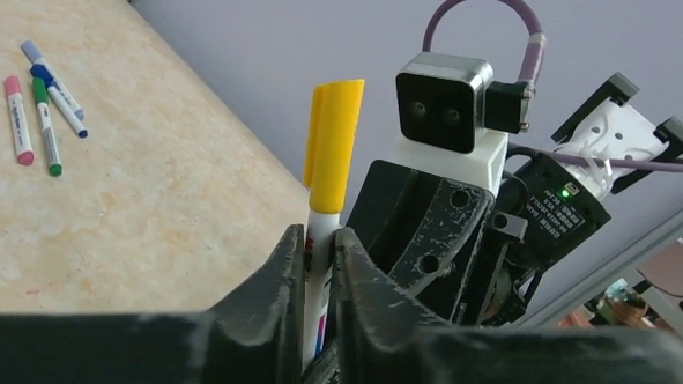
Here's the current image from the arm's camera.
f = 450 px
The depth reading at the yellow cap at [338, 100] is 0.13 m.
